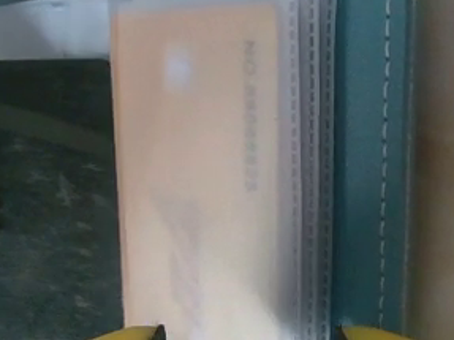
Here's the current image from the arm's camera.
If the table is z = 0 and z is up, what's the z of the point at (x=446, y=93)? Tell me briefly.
The point at (x=446, y=93) is 0.0 centimeters above the table.
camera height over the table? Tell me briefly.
The camera is 8.8 centimeters above the table.
